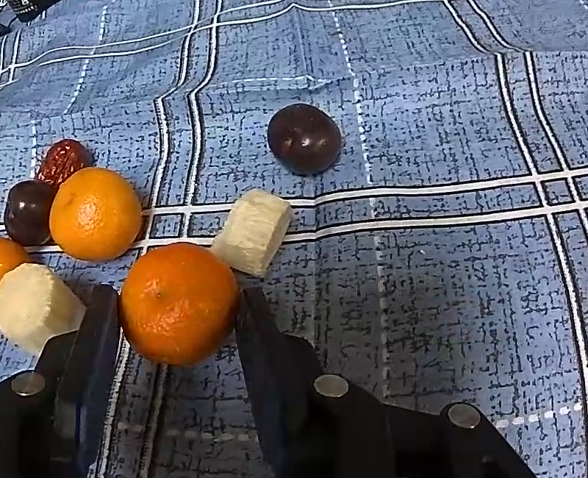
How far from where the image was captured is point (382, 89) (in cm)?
18.8

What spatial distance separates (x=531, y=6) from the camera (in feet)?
0.69

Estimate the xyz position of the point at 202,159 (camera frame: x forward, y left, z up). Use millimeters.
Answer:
(188, 39, 34)

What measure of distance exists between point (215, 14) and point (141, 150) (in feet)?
0.38

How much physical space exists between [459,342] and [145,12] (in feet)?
0.90

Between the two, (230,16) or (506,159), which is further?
(230,16)

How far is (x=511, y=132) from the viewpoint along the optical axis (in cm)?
17.3

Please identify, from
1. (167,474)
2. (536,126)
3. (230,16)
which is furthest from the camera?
(230,16)

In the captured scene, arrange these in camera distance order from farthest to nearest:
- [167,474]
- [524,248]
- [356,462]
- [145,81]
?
[145,81]
[524,248]
[167,474]
[356,462]

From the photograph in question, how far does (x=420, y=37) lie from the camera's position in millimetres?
210

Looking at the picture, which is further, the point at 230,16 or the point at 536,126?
the point at 230,16

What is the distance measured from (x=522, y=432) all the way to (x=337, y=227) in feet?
0.32

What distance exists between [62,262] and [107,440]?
80 mm

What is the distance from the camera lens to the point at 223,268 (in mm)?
117

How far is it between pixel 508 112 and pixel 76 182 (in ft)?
0.59

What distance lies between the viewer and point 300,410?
0.262ft

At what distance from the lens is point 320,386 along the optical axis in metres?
0.09

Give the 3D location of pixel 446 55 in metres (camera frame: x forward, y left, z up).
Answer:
(0.195, -0.077, 0.082)

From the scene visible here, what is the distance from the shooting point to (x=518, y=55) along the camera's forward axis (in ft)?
0.57

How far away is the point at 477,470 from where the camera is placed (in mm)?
65

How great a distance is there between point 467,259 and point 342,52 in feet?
0.40

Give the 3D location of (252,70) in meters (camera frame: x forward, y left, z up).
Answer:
(0.212, 0.018, 0.083)

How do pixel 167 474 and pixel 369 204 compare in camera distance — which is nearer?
pixel 167 474
